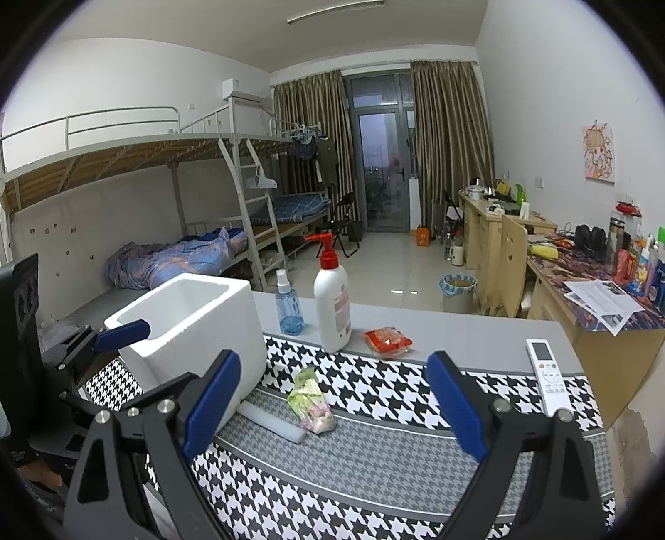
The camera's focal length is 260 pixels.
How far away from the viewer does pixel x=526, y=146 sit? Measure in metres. Roughly 1.539 m
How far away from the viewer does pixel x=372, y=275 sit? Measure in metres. Roughly 2.513 m
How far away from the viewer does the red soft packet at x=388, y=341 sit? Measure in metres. Roughly 0.396 m
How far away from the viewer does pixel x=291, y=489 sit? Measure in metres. Roughly 0.208 m
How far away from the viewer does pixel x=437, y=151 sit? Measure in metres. Roughly 2.967 m
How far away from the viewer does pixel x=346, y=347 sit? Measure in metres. Roughly 0.434 m
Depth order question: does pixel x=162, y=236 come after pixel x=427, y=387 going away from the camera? Yes
